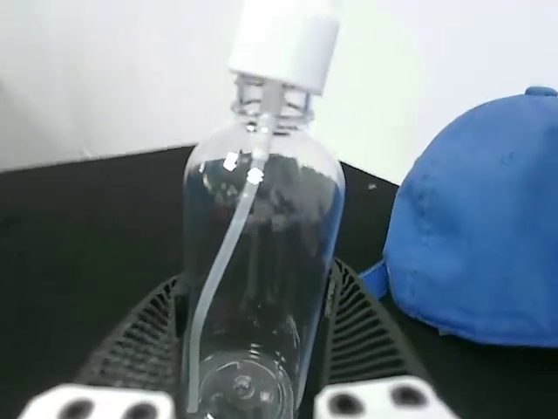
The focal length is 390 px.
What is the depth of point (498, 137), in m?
0.198
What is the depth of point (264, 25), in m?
0.093
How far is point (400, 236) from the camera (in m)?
0.224
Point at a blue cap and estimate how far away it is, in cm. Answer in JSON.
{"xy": [479, 227], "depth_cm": 18.9}
